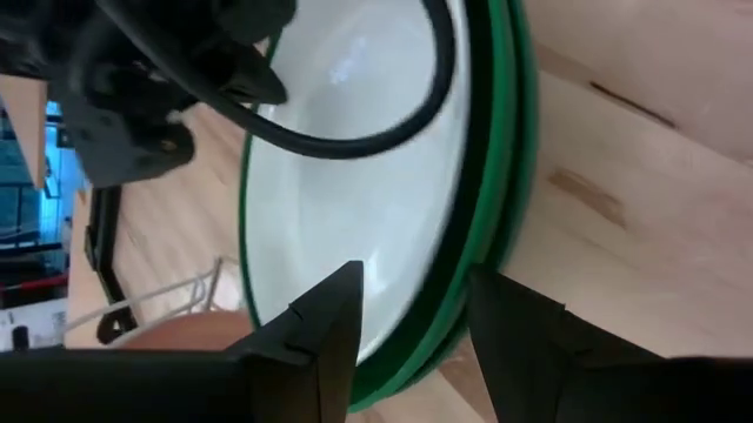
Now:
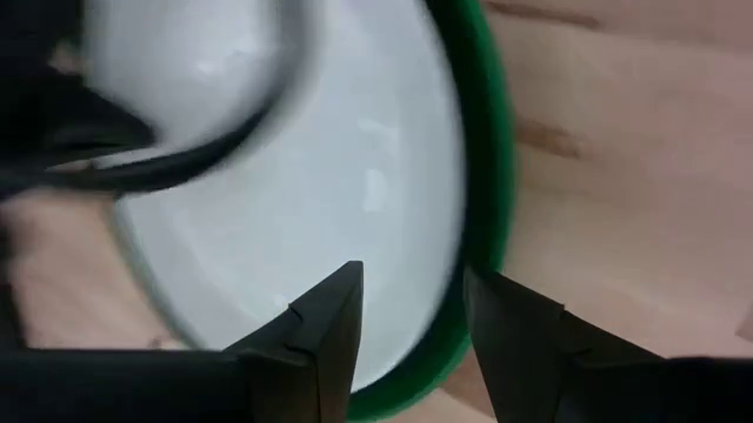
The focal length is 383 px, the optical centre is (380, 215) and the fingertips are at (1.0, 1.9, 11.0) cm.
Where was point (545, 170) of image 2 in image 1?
[589, 225]
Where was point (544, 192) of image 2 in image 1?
[581, 241]
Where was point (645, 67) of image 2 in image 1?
[707, 173]
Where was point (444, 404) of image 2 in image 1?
[443, 390]
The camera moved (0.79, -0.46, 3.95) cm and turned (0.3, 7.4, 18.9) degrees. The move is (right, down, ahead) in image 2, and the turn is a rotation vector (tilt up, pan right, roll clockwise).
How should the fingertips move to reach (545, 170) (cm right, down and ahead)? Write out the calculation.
Match in image 1: (589, 225)
Lens distortion: small, but there's too little parallax to triangulate reliably
Depth: about 14.9 cm
Right of the camera = (x - centre x) * depth / focal length = (545 - 380) * 14.9 / 383 = 6.4 cm
Down from the camera = (y - centre y) * depth / focal length = (170 - 215) * 14.9 / 383 = -1.8 cm
From the fingertips = (right, down, depth) - fingertips = (6.4, -1.8, 14.9) - (1.0, 1.9, 11.0) = (5.4, -3.7, 3.9) cm
Would closing now pinch that exact spot? no
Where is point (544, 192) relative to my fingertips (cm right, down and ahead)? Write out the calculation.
Match in image 1: (581, 241)
Lens distortion: small, but there's too little parallax to triangulate reliably
Depth: about 15.2 cm
Right of the camera = (x - centre x) * depth / focal length = (544 - 380) * 15.2 / 383 = 6.5 cm
Down from the camera = (y - centre y) * depth / focal length = (192 - 215) * 15.2 / 383 = -0.9 cm
From the fingertips = (right, down, depth) - fingertips = (6.5, -0.9, 15.2) - (1.0, 1.9, 11.0) = (5.5, -2.8, 4.2) cm
Would closing now pinch that exact spot? no
